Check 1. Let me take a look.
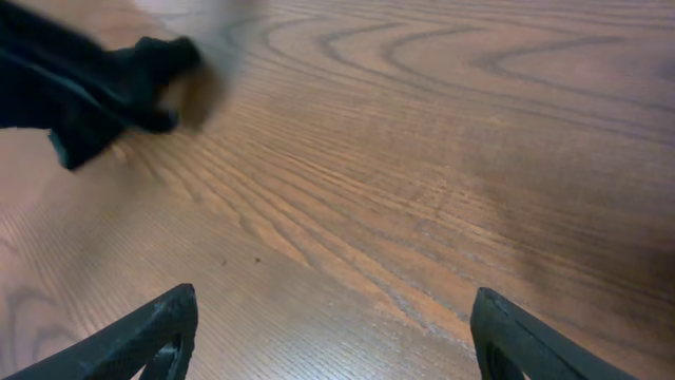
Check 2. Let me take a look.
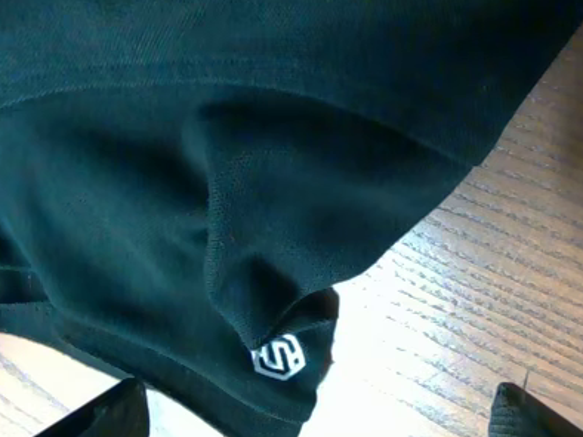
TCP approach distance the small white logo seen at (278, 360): 5.8 cm.
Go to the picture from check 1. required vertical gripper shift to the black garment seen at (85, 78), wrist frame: 2.5 cm up.
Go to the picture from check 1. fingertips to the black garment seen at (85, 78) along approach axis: 33.0 cm.
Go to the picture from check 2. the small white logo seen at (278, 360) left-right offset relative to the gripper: 1.4 cm to the left.
